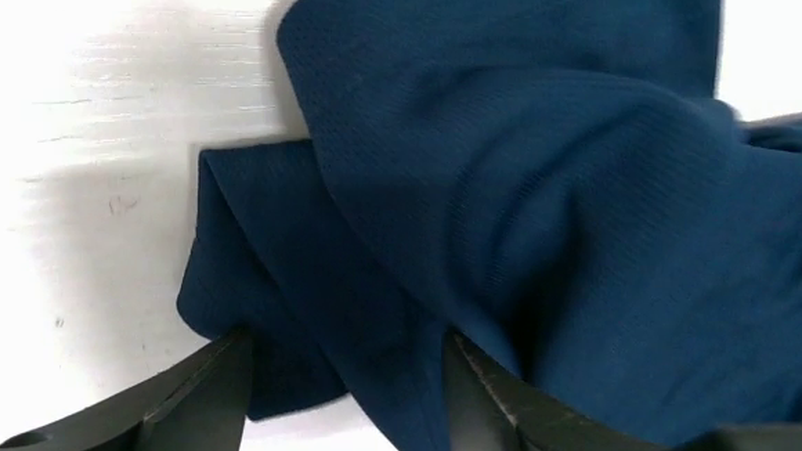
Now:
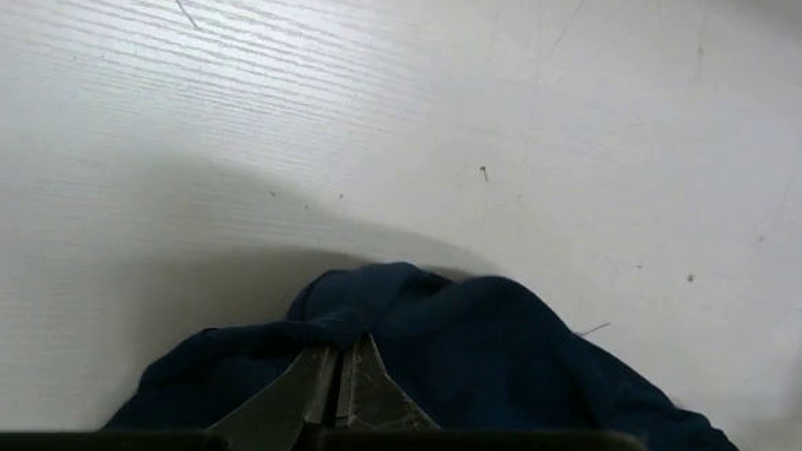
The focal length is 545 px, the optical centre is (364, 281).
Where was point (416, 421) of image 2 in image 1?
on the gripper
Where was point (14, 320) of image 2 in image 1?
out of view
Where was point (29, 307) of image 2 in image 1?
out of view
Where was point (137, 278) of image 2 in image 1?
out of view
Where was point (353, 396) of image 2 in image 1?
on the gripper
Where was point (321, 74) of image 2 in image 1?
out of view
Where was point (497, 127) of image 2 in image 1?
out of view
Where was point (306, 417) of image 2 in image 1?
on the gripper
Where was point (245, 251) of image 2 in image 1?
out of view
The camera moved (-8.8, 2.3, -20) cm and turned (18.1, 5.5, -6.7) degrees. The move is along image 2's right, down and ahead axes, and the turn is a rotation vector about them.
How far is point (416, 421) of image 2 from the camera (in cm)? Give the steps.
Same point in image 1: it moves with the camera, so can't triangulate
Depth by eye ≈ 8.5 cm
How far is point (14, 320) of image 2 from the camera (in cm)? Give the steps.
Same point in image 1: out of view, so can't triangulate
Depth by eye ≈ 26.0 cm
